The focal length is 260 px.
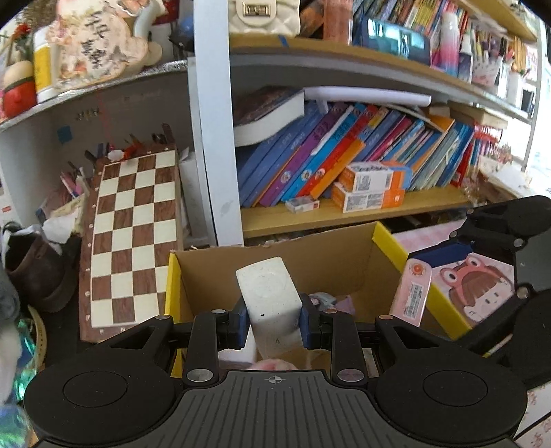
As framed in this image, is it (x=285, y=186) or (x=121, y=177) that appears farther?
(x=285, y=186)

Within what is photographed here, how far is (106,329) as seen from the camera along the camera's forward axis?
0.239 m

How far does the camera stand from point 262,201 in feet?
1.516

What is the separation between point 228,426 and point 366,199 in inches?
18.20

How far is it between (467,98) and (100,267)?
871 mm

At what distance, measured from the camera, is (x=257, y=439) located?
0.036m

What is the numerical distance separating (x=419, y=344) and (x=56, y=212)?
0.587 m

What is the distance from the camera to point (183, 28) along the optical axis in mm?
250

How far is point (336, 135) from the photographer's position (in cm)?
42.8

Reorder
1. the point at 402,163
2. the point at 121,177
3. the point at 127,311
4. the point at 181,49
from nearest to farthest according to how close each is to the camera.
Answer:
the point at 127,311 < the point at 181,49 < the point at 121,177 < the point at 402,163

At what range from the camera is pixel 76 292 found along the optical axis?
265 mm

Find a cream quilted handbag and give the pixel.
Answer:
(265, 13)

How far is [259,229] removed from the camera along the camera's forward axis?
0.418 meters

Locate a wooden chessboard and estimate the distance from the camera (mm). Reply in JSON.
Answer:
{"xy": [134, 237], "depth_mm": 294}

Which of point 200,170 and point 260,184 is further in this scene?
point 260,184

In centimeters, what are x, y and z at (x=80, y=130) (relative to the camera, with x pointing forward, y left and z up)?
(44.4, 47.0, 25.9)

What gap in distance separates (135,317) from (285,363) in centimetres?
17.5

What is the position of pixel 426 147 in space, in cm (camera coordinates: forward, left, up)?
(48.5, -34.0, 20.5)

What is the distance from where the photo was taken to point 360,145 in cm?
42.1
